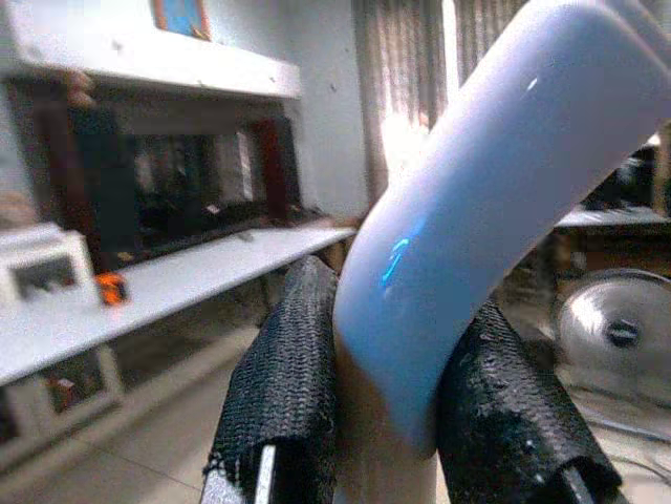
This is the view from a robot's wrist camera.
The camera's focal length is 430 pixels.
Q: how far away is point <396, 233> from the camera in this shot
Use inches. Answer in JSON.
A: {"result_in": 2.6}
Q: Work out how far point <421, 335> is from the camera's viewpoint. Use inches. Answer in JSON.
A: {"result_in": 2.6}
Q: How far does point <439, 182> lie from the point of view of this shot in inches? Answer in JSON.
A: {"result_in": 2.5}
Q: I'd like to know the distance between point <421, 335> and point <459, 179>. Use inches. Answer in JSON.
A: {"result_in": 0.9}
Q: Checking: how far is point <459, 179> from my camera right now in inches? Answer in JSON.
A: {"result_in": 2.5}
Q: Can you tell how far point <460, 156> is from the camera in inches? Answer in JSON.
A: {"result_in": 2.5}
